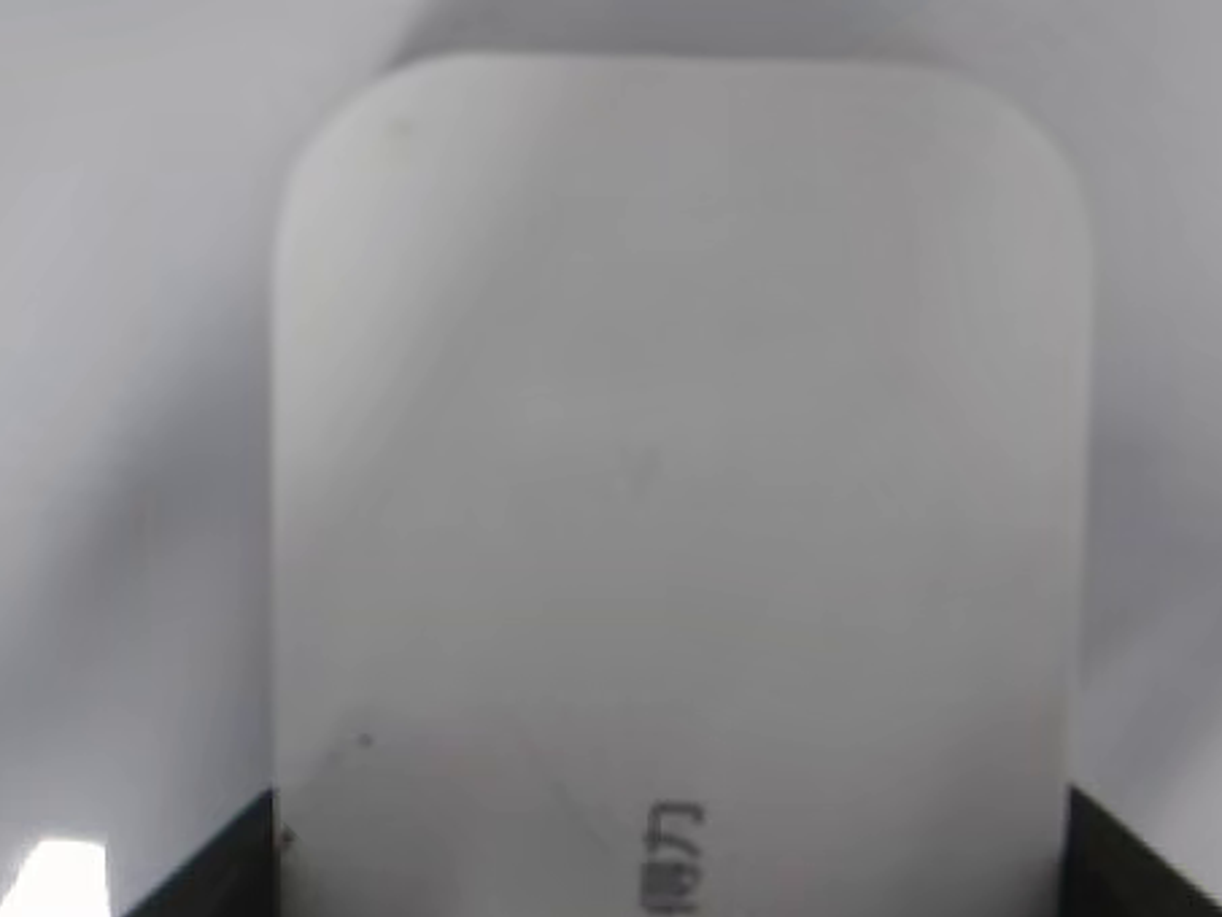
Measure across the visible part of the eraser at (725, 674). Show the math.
Real size ≈ 6.1 cm
Opposite edges: (276, 674), (1072, 674)
Apparent size = 1072 - 276 = 796 px
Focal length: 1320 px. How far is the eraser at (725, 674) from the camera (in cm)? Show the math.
Depth = focal length × real size / apparent size = 1320 × 6.1 / 796 = 10.1 cm
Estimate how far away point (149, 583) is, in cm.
13.2
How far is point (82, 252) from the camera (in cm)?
12.5
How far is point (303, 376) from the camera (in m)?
0.10
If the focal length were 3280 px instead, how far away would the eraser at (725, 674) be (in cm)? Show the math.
Depth = focal length × real size / apparent size = 3280 × 6.1 / 796 = 25.1 cm
